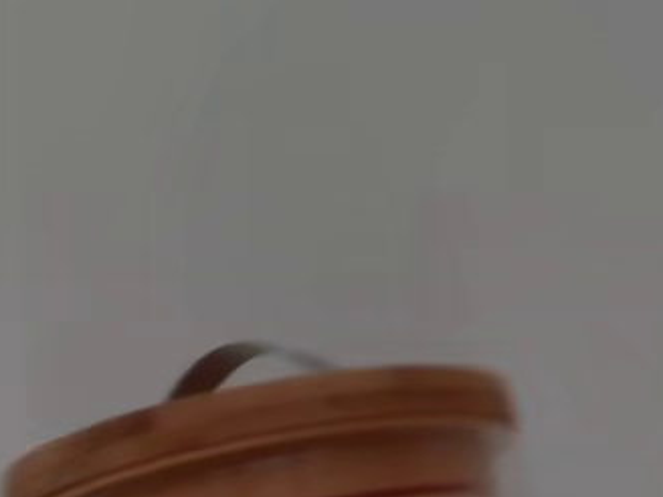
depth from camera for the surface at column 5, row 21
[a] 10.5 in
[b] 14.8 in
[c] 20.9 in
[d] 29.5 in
[b]
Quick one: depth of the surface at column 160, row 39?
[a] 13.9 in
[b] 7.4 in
[a]
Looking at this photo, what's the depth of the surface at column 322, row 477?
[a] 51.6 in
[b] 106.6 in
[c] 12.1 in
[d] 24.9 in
[c]
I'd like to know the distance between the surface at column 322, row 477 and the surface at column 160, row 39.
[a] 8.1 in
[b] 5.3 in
[b]
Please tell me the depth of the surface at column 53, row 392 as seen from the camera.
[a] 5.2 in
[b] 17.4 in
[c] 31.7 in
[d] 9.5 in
[b]
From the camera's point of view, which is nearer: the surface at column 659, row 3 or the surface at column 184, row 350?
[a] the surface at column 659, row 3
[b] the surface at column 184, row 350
[a]
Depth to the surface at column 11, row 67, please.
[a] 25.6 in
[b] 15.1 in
[b]
